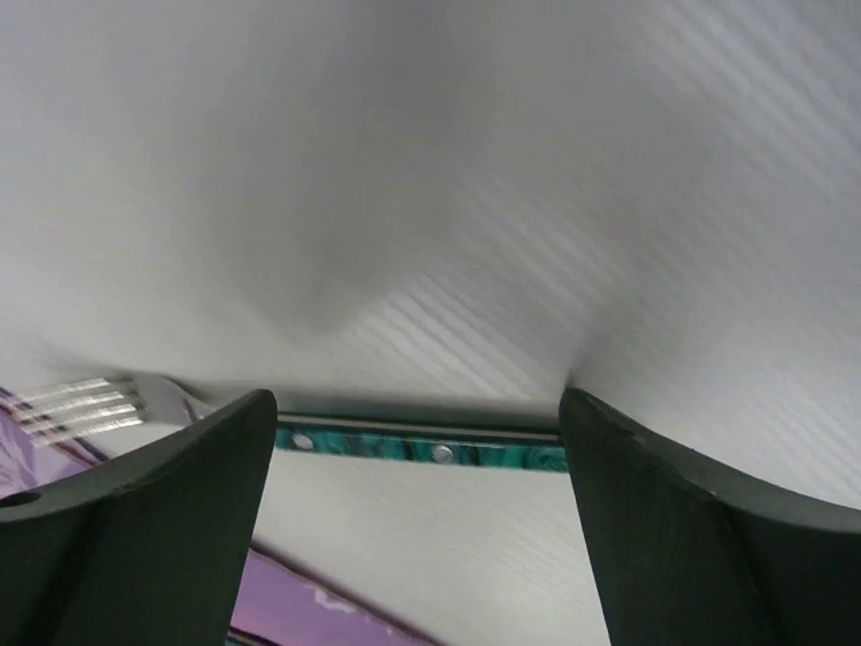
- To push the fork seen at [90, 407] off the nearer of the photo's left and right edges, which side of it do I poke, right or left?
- Right
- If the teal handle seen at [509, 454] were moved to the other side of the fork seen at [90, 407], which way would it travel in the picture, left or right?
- Left
